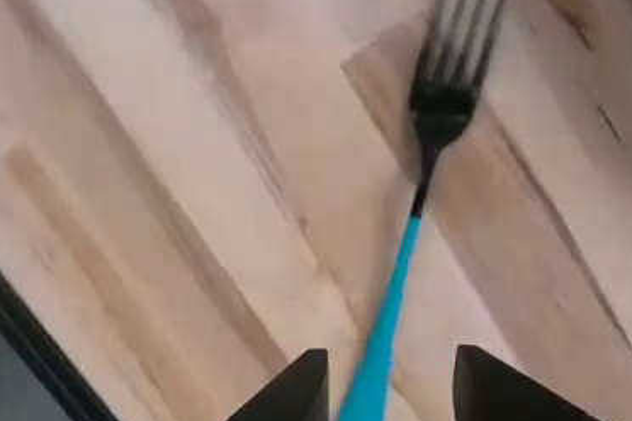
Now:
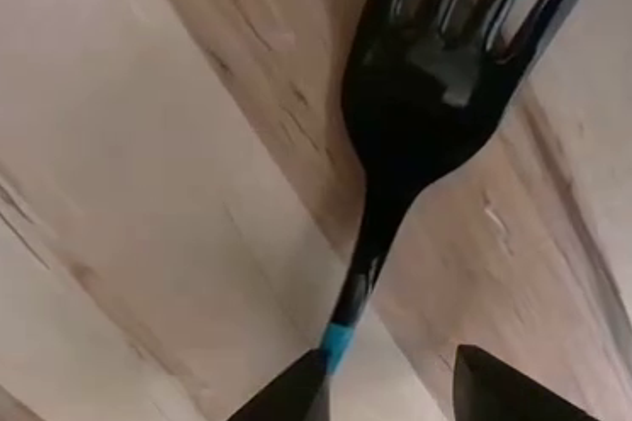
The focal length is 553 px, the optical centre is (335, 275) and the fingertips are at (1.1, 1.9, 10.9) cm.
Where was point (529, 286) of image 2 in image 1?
[509, 208]
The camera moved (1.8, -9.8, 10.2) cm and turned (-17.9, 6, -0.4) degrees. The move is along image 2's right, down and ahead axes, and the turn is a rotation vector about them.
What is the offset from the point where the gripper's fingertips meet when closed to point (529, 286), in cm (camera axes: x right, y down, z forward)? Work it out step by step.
In image 1: (509, 208)
Lens distortion: small
With the camera's turn undone = (509, 208) rotated by (17.9, -6, 0.4) degrees = (461, 25)
Parallax in y = 25 - 286 = -261 px
Pixels from centre = 25 - 275 = -250 px
Depth = (focal length * move down - pixels from centre * move ahead) / parallax = (553 * (-9.8) - (-250) * 10.2) / (-261) = (-5419.4 - (-2550)) / (-261) = -2869.4 / (-261) = 11.0 cm
Right of the camera = (x - centre x) * depth / focal length = (529 - 335) * 11.0 / 553 = 3.9 cm
Down from the camera = (y - centre y) * depth / focal length = (286 - 275) * 11.0 / 553 = 0.2 cm
Offset = (right, down, depth) - fingertips = (3.9, 0.2, 11.0) - (1.1, 1.9, 10.9) = (2.8, -1.7, 0.1) cm
If I closed now, would that point be between the fingertips? maybe
